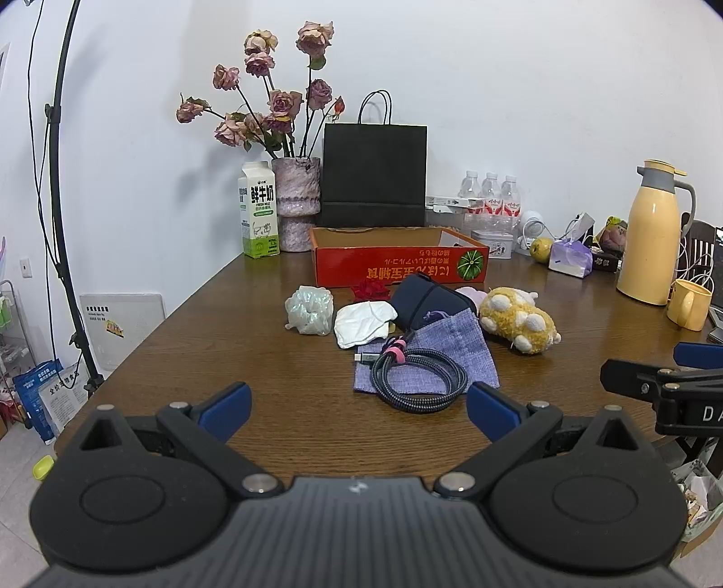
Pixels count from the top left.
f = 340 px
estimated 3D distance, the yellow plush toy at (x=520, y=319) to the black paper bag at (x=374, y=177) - 21.5 in.
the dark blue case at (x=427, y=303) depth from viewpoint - 15.5 in.
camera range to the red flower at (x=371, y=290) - 19.4 in.
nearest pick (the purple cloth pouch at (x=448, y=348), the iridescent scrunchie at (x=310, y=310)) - The purple cloth pouch.
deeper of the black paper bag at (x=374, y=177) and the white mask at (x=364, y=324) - The black paper bag.
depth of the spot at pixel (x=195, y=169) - 33.5 in.
